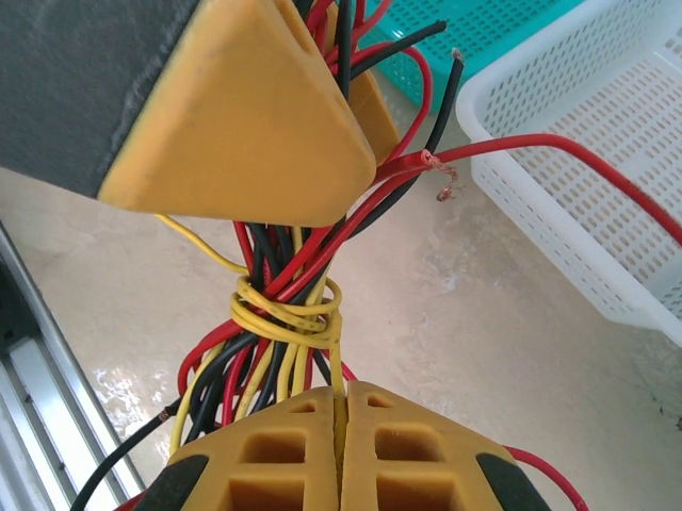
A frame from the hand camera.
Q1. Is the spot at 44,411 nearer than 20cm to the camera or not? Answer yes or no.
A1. No.

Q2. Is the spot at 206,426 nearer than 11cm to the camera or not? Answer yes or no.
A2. No.

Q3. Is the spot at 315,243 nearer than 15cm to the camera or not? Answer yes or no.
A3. Yes.

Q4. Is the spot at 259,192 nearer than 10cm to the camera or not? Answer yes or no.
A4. Yes.

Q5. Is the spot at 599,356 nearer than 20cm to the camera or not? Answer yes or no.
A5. No.

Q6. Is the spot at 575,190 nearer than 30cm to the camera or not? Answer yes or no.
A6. No.

